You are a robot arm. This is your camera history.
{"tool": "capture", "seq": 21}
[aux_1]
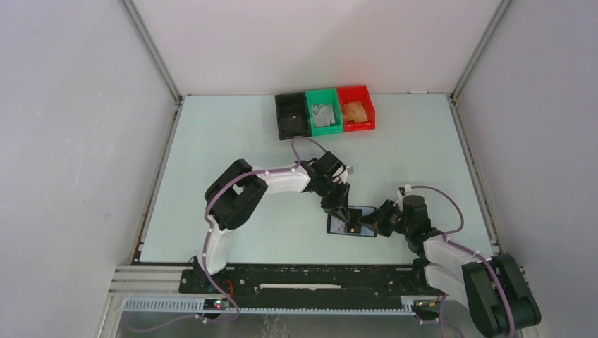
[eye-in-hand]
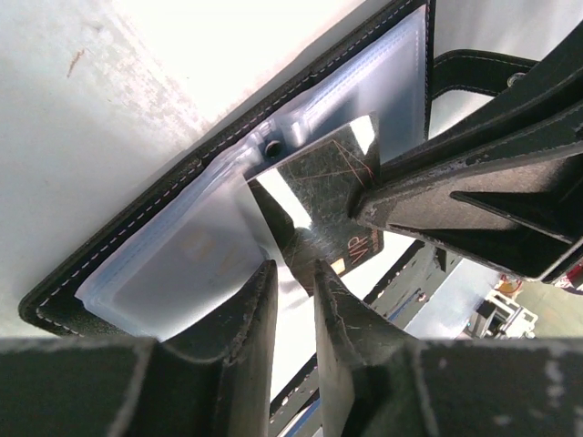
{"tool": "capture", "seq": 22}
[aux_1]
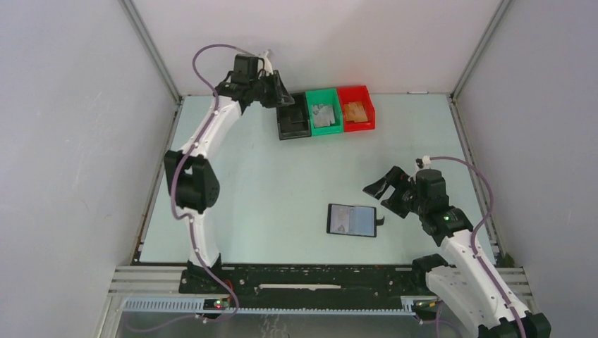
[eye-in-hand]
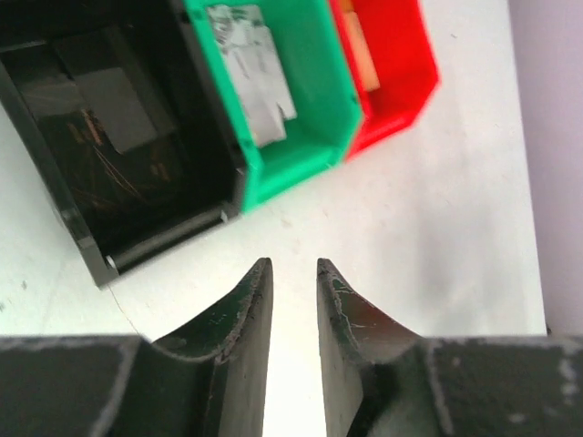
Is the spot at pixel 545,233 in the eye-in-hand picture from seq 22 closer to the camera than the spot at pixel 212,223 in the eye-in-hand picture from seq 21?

No

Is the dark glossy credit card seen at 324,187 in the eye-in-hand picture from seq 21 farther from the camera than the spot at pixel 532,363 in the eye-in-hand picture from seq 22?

Yes

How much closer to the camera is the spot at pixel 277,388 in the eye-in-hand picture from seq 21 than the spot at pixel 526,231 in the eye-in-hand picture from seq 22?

41.1 centimeters

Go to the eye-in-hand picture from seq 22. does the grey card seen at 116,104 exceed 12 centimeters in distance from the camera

Yes

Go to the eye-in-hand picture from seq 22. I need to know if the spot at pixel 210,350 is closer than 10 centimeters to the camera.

Yes

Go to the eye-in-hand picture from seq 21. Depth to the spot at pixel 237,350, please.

6.6 centimeters

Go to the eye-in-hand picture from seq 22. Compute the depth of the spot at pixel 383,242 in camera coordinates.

46.9 centimeters

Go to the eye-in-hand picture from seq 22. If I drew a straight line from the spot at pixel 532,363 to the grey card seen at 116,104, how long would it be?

31.2 centimeters

